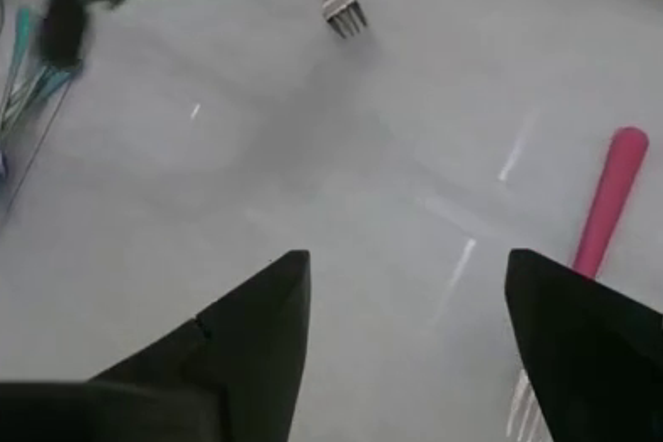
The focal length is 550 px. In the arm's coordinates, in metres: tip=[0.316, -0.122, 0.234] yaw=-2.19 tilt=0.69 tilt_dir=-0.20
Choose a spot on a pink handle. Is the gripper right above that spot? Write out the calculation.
Pink handle: at (628, 147)
Going straight down, the gripper lands at: (501, 304)
Error right in the image ≈ 0.080 m
Error up in the image ≈ 0.090 m
Image right, in the arm's axes = (cos(yaw), sin(yaw)) = (cos(-2.19), sin(-2.19)) = (-0.580, -0.814)
Image up, in the arm's axes = (-sin(yaw), cos(yaw)) = (0.814, -0.580)
Move = error right × image right + error up × image up = 0.080 × (-0.580, -0.814) + 0.090 × (0.814, -0.580) = (0.027, -0.117) m
Goal = tip + move = (0.316, -0.122) + (0.027, -0.117) = (0.343, -0.239) m
Distance to move = √(0.027² + (-0.117)²) = 0.120 m
Lined up (within 0.02 m)? 0.120 ≥ 0.02, so no
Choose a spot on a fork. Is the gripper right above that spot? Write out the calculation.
Fork: at (343, 12)
Going straight down, the gripper lands at: (501, 304)
Error right in the image ≈ -0.101 m
Error up in the image ≈ 0.216 m
Image right, in the arm's axes = (cos(yaw), sin(yaw)) = (cos(-2.19), sin(-2.19)) = (-0.580, -0.814)
Image up, in the arm's axes = (-sin(yaw), cos(yaw)) = (0.814, -0.580)
Move = error right × image right + error up × image up = -0.101 × (-0.580, -0.814) + 0.216 × (0.814, -0.580) = (0.234, -0.043) m
Goal = tip + move = (0.316, -0.122) + (0.234, -0.043) = (0.550, -0.165) m
Distance to move = √(0.234² + (-0.043)²) = 0.238 m
Lined up (within 0.02 m)? 0.238 ≥ 0.02, so no
